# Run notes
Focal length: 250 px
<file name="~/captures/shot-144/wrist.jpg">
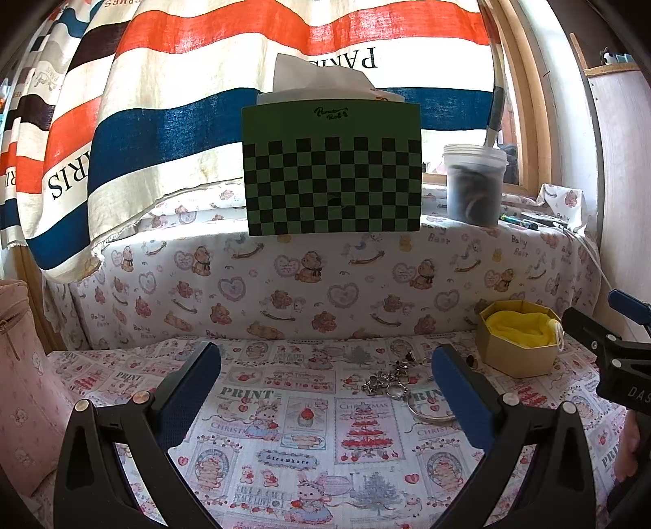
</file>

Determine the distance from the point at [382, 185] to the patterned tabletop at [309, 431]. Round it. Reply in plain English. The direct distance between the point at [382, 185] and the patterned tabletop at [309, 431] works out to 0.23 metres.
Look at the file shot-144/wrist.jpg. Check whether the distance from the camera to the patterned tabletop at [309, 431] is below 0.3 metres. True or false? True
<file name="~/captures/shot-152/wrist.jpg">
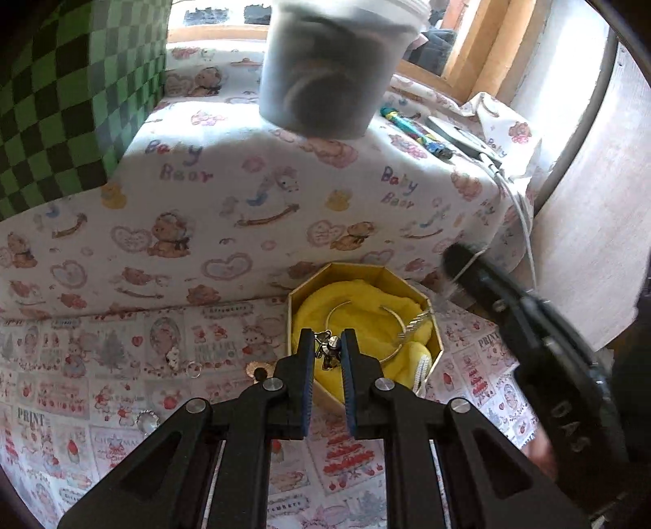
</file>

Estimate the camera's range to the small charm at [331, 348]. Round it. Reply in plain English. Looking through the camera, the small charm at [331, 348] is about 0.13 metres away.
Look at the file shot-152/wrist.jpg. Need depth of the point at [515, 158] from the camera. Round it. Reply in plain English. Seen from the camera, the point at [515, 158] lies at a depth of 0.22 metres.
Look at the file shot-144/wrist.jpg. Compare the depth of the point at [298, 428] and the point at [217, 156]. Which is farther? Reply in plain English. Between the point at [298, 428] and the point at [217, 156], the more distant from the lens is the point at [217, 156].
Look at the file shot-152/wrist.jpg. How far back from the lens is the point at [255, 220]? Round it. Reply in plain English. The point at [255, 220] sits 0.15 metres from the camera.
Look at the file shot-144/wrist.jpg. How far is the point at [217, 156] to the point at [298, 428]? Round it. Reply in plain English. The actual distance between the point at [217, 156] and the point at [298, 428] is close to 0.28 metres.
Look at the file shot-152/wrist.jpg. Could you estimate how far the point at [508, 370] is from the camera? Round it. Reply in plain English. From the lens, the point at [508, 370] is about 0.25 metres away.
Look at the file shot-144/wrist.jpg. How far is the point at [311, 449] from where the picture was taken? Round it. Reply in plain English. From where the picture was taken, the point at [311, 449] is about 0.16 metres away.
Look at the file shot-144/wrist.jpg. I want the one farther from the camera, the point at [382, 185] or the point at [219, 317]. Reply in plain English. Given the point at [382, 185] and the point at [219, 317], the farther one from the lens is the point at [219, 317].
